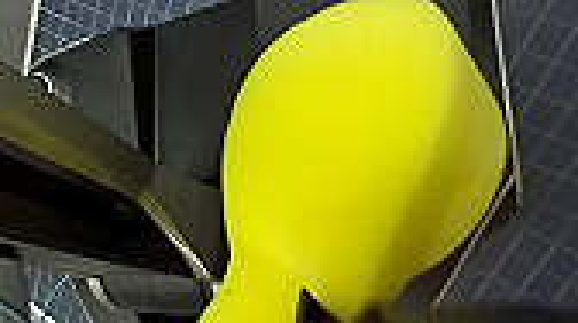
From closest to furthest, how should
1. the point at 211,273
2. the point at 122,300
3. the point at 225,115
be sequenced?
the point at 211,273
the point at 122,300
the point at 225,115

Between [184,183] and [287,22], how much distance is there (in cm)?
22.3

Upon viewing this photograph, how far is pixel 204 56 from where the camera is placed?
1.382ft

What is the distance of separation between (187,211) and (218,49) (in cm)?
26.5

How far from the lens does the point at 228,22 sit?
412mm

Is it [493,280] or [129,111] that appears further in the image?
[493,280]

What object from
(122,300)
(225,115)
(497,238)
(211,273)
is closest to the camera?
(211,273)

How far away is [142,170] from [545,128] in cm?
61.0

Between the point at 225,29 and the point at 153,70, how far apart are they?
0.126m

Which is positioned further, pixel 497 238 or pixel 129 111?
pixel 497 238

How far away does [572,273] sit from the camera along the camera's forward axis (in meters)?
0.516

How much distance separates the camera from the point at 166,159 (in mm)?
433

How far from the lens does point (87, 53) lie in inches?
17.44

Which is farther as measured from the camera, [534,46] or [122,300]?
[534,46]

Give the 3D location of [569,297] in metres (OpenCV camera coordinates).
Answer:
(0.501, 0.231, 0.517)

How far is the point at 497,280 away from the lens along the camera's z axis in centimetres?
55.3

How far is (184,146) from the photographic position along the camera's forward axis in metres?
0.427

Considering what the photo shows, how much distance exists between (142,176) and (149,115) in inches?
10.10

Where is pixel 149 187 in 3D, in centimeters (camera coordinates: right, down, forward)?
(-9.3, 1.6, 21.3)

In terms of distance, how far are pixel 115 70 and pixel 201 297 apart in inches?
13.41

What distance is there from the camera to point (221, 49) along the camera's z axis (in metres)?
0.412

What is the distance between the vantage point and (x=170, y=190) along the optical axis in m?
0.228

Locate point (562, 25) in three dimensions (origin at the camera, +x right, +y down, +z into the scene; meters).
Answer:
(0.439, -0.216, 0.464)
